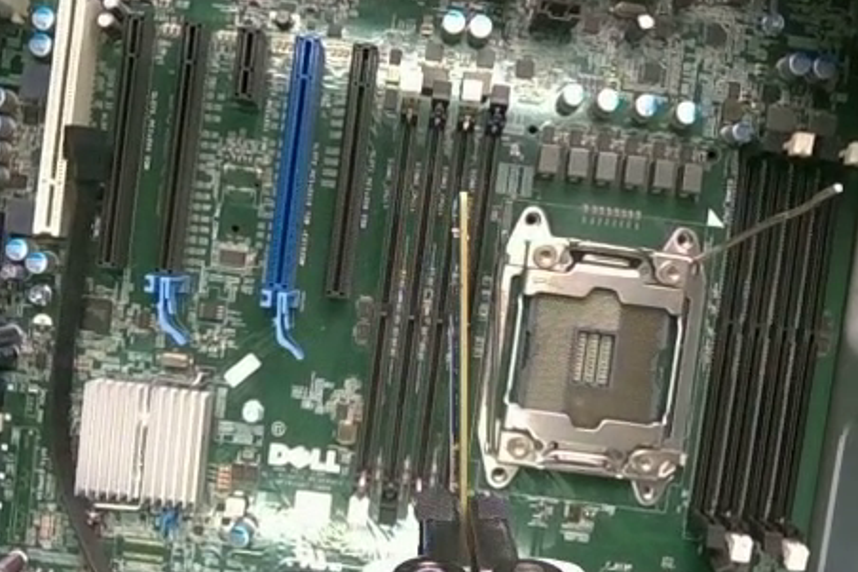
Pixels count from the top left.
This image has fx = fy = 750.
Considering only width, is the small silver heatsink too wide to pass between fingers opened to 20 mm?
yep
Ignoring left and right, is the empty silver CPU socket up or down from the small silver heatsink in the picture?
up
Getting the empty silver CPU socket to the small silver heatsink means moving it which way on screen, right or left?
left
